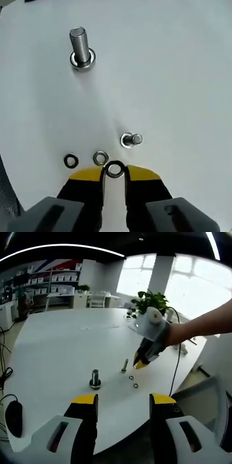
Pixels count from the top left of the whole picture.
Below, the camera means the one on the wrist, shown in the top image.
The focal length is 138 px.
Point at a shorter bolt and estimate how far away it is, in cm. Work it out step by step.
Position in the image: (131, 140)
Edges: (120, 140), (142, 140)
Apparent size = 142 − 120 = 22 px
Actual size ≈ 2.8 cm
Depth = focal length × actual size / apparent size = 138 × 2.8 / 22 = 17.6 cm
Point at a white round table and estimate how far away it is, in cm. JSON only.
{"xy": [185, 55], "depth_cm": 21.4}
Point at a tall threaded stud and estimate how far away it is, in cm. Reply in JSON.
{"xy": [80, 47], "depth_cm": 15.1}
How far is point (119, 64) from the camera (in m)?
0.200
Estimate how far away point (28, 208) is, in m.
0.138
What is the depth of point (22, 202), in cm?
14.0
